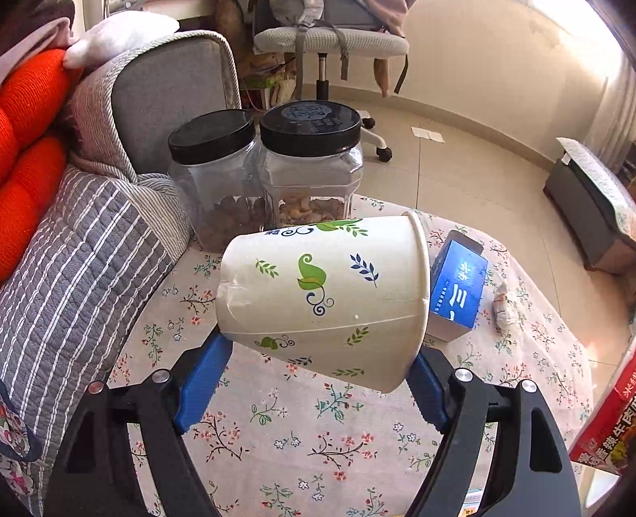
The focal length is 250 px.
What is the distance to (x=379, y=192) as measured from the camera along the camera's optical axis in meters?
0.788

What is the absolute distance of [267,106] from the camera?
124.5cm

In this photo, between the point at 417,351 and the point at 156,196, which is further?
the point at 156,196

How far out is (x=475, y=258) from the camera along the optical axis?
25.4cm

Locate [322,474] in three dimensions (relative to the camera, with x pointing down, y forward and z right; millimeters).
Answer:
(189, 160, 5)

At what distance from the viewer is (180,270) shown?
0.285 meters

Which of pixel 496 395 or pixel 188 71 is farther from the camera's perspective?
pixel 188 71

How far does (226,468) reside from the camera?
156 millimetres

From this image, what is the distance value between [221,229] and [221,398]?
18.4cm

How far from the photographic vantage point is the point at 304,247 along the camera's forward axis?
9.4cm

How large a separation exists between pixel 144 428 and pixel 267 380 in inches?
7.22

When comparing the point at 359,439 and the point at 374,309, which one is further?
the point at 359,439

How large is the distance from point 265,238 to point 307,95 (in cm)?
170.4

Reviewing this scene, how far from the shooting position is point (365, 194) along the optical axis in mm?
781

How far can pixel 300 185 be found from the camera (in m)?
0.219

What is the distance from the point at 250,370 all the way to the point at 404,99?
5.276 feet

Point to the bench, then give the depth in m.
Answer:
[276,439], 0.180 m

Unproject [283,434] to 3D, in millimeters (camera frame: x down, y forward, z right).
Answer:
(157, 183, -30)
